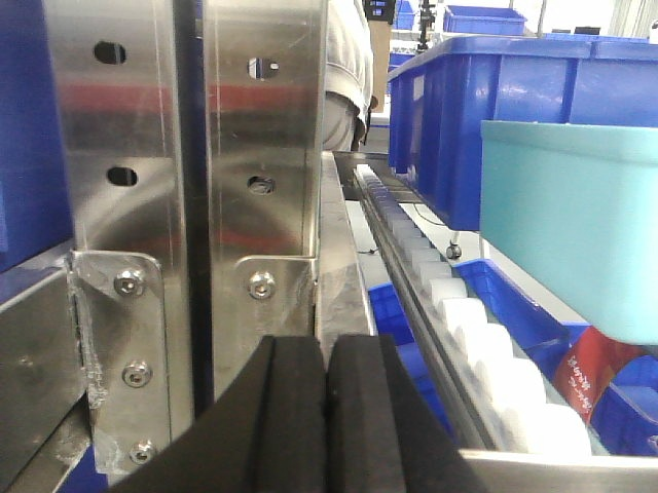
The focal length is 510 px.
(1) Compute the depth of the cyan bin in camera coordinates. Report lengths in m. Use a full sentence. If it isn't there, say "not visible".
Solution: The cyan bin lies at roughly 0.295 m from the camera.
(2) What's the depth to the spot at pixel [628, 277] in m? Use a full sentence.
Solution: Seen from the camera, the spot at pixel [628, 277] lies at a depth of 0.252 m.
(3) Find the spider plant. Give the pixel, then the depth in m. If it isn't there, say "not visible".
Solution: not visible
